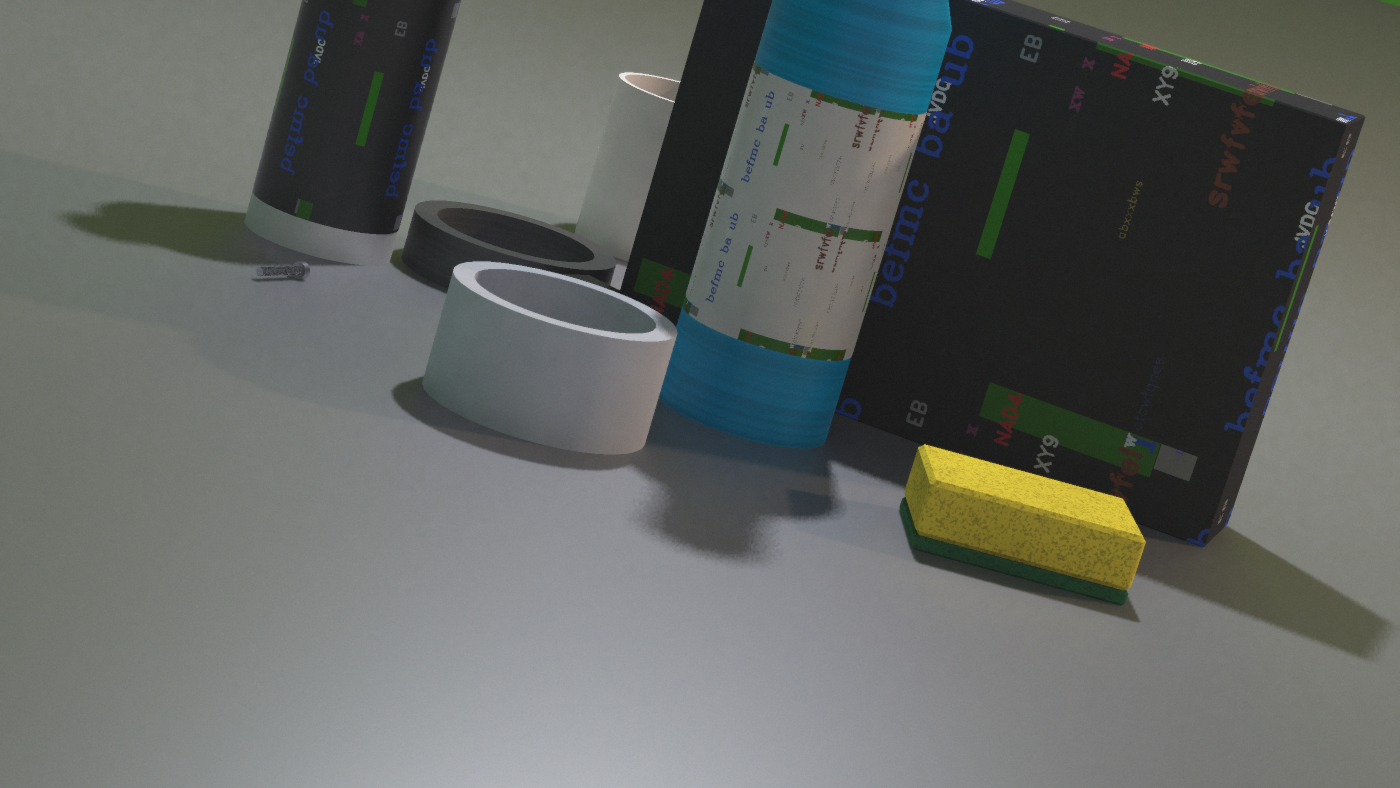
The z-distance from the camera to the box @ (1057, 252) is 1.5 meters.
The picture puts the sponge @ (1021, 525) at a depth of 1.3 meters.
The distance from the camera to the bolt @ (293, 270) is 1.5 meters.
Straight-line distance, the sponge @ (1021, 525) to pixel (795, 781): 0.3 meters.
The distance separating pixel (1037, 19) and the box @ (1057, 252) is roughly 0.1 meters.
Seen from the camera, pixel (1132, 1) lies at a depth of 3.9 meters.
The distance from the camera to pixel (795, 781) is 1.0 meters.
